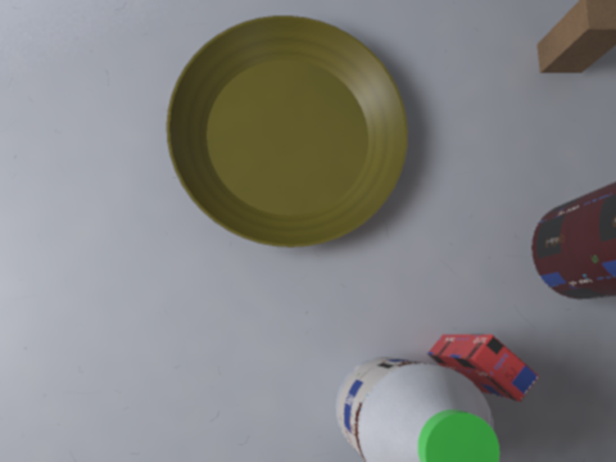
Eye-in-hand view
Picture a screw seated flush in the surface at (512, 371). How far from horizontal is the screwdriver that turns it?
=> Approximately 90°
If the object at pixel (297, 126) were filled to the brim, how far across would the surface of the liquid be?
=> Approximately 148 millimeters
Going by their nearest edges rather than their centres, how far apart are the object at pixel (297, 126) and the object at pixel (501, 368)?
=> Approximately 88 millimeters
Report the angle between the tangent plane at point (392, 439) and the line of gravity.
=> Approximately 29°
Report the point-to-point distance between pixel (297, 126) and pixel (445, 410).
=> Approximately 230 millimeters
